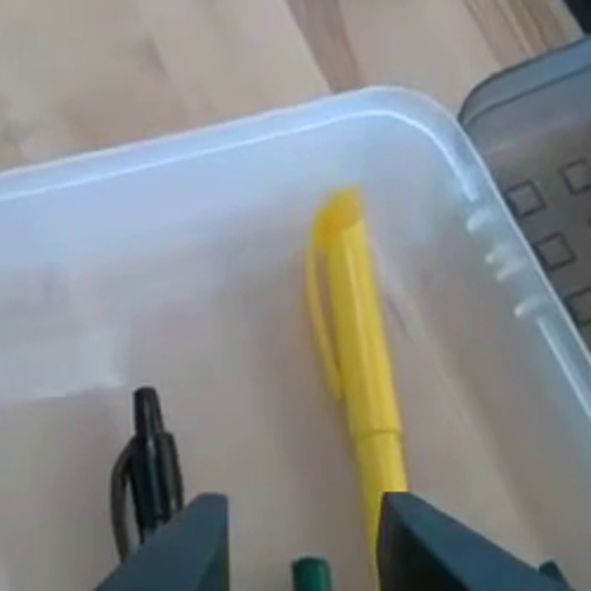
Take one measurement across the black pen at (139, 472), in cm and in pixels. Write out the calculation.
Physical size ≈ 1.5 cm
Endpoints: (112, 472), (180, 472)
Size in the image = 180 - 112 = 68 px
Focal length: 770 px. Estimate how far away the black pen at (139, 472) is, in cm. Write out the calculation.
Distance = focal length · physical size / size in the image = 770 · 1.5 / 68 = 17.0 cm
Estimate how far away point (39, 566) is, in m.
0.155
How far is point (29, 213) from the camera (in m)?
0.157
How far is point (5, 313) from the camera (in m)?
0.172
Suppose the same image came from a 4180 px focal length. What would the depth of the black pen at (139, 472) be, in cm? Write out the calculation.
Distance = focal length · physical size / size in the image = 4180 · 1.5 / 68 = 92.2 cm
